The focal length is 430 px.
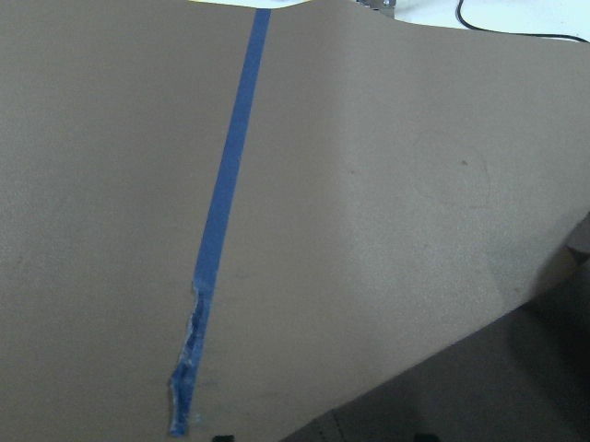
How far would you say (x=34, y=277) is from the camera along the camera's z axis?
0.601ft

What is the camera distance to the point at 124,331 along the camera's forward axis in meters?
0.17

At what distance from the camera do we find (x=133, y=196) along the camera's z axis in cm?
20.7

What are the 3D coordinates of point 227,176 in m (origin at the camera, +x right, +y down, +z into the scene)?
(-0.034, -0.024, 0.216)

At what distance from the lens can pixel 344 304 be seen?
0.18 m

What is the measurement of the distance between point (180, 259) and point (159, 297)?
0.02 m

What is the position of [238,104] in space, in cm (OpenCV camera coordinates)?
(-3.2, -6.7, 24.2)

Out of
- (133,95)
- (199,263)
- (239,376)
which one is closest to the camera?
(239,376)

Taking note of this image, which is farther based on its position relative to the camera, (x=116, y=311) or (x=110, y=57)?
(x=110, y=57)

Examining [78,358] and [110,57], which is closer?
[78,358]

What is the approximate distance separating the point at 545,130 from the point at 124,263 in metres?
0.23

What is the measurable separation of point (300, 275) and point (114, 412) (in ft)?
0.29

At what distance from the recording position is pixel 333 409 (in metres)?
0.16

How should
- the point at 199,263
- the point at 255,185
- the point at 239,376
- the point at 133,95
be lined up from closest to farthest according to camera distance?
the point at 239,376 < the point at 199,263 < the point at 255,185 < the point at 133,95

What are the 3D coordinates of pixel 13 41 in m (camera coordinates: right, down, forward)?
(-0.173, -0.112, 0.261)

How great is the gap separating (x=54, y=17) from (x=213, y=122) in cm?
14.1

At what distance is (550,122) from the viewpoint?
0.810 ft

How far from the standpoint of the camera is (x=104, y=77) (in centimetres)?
24.8

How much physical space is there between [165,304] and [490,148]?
186mm

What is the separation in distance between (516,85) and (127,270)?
0.806ft

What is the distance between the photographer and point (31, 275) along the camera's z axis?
184 mm

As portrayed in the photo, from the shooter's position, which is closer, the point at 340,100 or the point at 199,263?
the point at 199,263

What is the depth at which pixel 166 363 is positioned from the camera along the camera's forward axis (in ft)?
0.55
